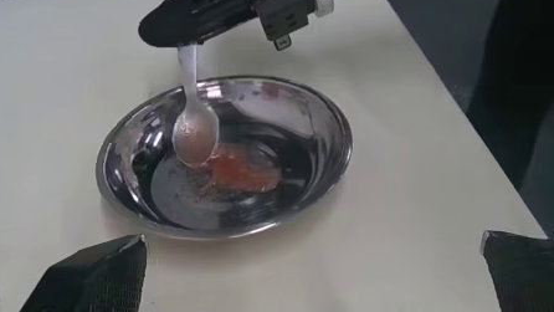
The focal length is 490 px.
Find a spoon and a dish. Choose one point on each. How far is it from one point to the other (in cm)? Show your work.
Spoon: at (195, 116), depth ≈ 30.3 cm
Dish: at (288, 153), depth ≈ 28.9 cm
Offset in the image plane ≈ 6.2 cm
Depth offset = 30.3 - 28.9 = 1.4 cm
Straight-line distance = √(offset in the image plane² + depth offset²) = √(6.2² + 1.4²) = 6.4 cm
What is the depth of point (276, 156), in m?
0.290
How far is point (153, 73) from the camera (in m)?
0.376
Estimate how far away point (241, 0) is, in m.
0.283
